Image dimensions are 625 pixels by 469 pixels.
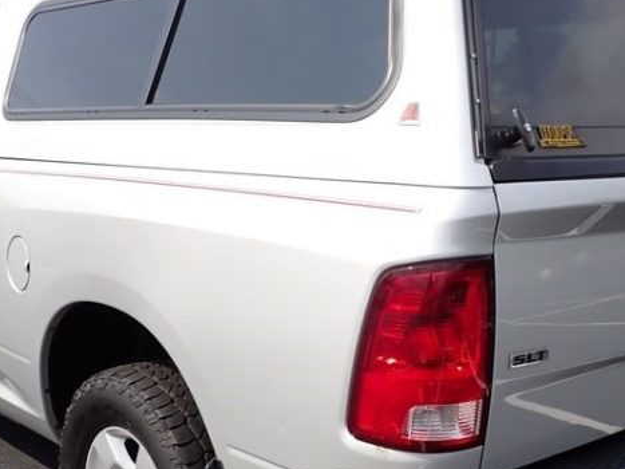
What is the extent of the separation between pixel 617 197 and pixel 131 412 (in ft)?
4.72

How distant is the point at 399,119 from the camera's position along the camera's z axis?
2249 mm

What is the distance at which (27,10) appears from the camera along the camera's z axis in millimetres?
3782

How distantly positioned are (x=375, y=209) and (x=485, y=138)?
0.30m

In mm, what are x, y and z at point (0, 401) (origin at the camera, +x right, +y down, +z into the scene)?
(-1201, 643, 3658)

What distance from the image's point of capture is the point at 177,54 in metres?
3.03

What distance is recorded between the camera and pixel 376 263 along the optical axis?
2.08 m

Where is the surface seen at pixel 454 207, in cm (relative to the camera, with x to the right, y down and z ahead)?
(30, -6, 206)

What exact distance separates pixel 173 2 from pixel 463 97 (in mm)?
1279

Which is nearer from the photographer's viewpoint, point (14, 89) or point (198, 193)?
point (198, 193)

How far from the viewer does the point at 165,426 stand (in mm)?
2614

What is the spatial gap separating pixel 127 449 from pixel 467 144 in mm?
1475

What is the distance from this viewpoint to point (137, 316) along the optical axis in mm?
2724

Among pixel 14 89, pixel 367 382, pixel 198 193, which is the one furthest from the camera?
pixel 14 89

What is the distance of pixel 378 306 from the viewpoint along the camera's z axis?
81.9 inches

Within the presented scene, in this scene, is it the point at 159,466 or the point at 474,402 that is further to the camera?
the point at 159,466

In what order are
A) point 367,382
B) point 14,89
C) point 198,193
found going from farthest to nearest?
point 14,89, point 198,193, point 367,382

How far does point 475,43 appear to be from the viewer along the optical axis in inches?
89.5

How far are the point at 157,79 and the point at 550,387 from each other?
1.56 metres

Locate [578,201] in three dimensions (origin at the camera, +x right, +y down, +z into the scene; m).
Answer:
(0.63, -0.08, 2.26)

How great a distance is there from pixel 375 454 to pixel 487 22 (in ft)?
3.63

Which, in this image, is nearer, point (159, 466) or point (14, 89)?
point (159, 466)

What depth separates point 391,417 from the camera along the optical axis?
6.89 feet
